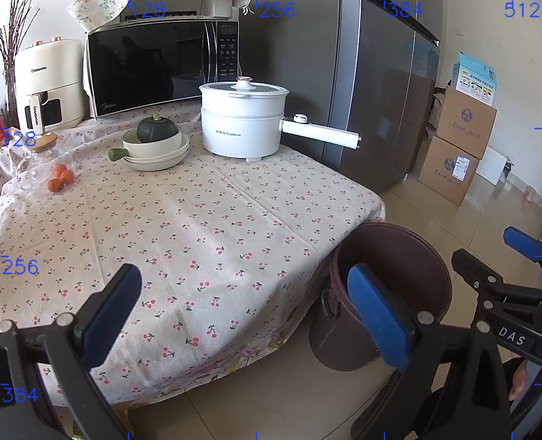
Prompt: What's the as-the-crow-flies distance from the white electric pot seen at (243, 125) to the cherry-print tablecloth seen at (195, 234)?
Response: 30 centimeters

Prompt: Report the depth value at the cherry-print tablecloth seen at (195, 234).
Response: 39 centimeters

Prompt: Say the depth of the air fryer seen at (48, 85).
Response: 39 centimeters

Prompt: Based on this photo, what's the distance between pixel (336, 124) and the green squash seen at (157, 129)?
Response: 50 centimeters

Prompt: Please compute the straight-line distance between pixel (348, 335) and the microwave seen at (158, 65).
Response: 78 centimeters

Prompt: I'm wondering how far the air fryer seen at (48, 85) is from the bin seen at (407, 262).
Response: 104 centimeters

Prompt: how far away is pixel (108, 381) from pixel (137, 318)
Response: 10 centimeters

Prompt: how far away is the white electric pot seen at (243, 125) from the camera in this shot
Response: 55 centimeters

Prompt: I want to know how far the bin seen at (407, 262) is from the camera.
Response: 50 centimeters

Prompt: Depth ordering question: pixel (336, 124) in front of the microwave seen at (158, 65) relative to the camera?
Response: nope

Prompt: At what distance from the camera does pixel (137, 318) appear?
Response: 26 centimeters

